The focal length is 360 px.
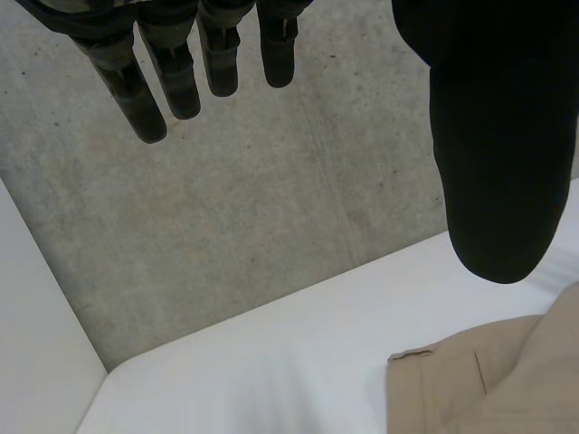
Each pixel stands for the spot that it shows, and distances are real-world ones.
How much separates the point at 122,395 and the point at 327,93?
67.3 cm

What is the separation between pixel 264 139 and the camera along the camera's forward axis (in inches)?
27.34

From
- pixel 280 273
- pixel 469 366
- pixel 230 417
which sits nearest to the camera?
pixel 469 366

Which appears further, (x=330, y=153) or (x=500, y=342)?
(x=330, y=153)

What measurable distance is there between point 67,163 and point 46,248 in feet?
0.55

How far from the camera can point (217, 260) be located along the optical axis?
0.72 metres

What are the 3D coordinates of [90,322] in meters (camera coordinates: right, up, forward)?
(-0.400, -0.205, 0.704)

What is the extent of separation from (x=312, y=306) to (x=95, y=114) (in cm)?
53.4

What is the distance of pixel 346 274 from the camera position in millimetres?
759

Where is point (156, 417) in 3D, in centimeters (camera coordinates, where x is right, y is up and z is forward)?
(-20.5, -30.4, 54.2)

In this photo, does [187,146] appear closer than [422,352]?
No

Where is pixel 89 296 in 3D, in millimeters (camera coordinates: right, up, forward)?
(-396, -150, 694)

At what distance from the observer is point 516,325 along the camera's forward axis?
420mm

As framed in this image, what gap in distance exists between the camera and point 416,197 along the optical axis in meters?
0.77

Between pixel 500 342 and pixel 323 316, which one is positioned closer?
pixel 500 342

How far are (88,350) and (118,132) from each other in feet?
1.39

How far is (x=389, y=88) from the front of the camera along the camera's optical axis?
0.71 metres

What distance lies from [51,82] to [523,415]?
81.0 cm

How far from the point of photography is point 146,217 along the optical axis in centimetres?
68.4

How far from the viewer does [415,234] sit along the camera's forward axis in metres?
0.79

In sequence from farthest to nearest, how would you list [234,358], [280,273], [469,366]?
[280,273] > [234,358] > [469,366]

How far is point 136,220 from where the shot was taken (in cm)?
68.2

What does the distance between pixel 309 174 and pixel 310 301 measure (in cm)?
25.4
